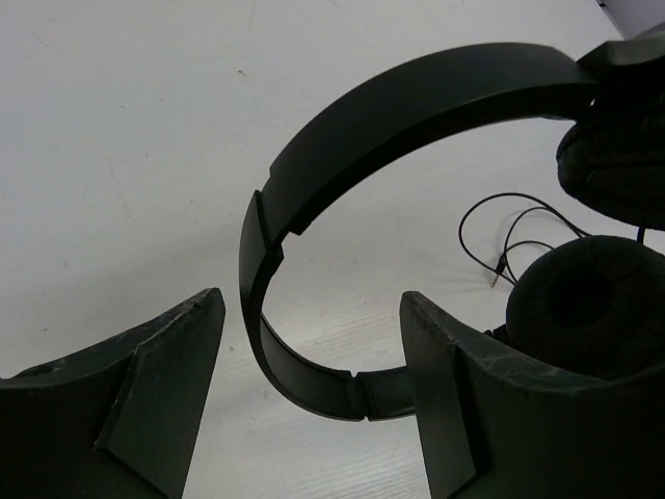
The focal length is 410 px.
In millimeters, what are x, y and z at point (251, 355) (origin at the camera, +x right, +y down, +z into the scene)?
(-58, 82, 328)

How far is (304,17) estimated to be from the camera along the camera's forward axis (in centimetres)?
48.9

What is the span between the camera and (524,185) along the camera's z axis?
45.7 cm

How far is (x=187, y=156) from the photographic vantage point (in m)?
0.385

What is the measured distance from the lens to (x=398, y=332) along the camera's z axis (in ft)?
1.182

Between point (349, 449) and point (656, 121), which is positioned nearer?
point (656, 121)

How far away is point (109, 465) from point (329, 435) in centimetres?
26.5

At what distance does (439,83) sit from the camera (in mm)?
85

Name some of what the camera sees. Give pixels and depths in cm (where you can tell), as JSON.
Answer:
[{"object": "thin cord", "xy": [512, 227]}, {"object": "headband", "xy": [312, 385], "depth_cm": 18.1}, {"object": "free earcup", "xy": [587, 307], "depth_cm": 17.3}]

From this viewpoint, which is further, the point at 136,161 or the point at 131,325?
the point at 136,161

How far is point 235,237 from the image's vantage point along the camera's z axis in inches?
14.30

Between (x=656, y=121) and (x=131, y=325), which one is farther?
(x=131, y=325)

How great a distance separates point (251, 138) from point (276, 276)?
0.146 m

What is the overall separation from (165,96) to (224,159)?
0.306 feet

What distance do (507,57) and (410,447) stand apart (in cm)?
31.0

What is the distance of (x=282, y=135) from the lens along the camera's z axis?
41.6 cm

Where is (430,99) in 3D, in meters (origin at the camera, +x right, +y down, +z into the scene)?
(0.022, -0.031, 0.083)

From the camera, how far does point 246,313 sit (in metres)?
0.113
